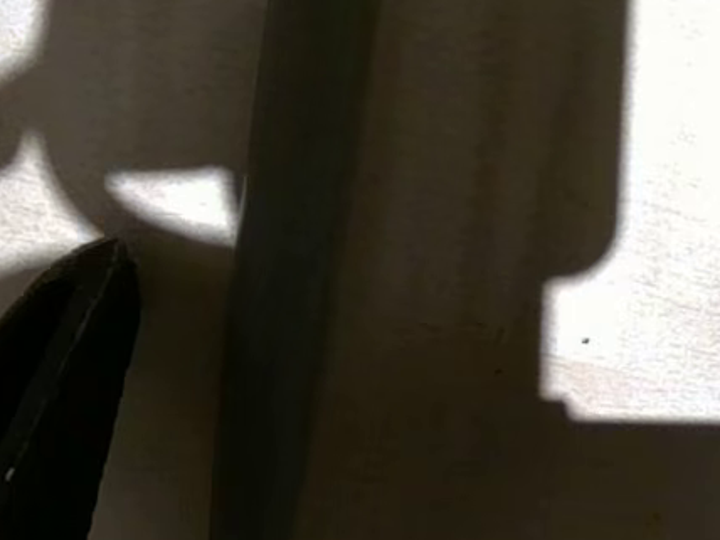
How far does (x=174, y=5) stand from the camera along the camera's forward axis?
11.4 centimetres

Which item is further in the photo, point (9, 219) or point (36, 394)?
point (9, 219)

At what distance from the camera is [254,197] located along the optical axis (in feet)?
0.384

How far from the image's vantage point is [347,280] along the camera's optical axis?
0.119 m

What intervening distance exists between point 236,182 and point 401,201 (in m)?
0.018

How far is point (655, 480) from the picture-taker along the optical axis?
12.2cm

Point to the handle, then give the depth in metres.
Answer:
(283, 234), 0.118 metres

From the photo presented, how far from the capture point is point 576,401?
0.396ft

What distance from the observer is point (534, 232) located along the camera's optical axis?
0.386ft

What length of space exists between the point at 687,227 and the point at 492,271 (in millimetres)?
22

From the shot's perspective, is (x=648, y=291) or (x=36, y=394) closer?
(x=36, y=394)

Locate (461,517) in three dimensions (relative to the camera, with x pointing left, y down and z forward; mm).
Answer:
(-12, 29, 124)

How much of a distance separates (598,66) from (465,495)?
5.0cm

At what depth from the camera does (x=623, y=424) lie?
4.77 inches

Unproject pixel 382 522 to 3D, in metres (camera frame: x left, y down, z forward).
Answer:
(-0.003, 0.029, 0.124)

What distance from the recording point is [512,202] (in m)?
0.117

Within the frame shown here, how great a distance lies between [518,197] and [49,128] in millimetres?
50
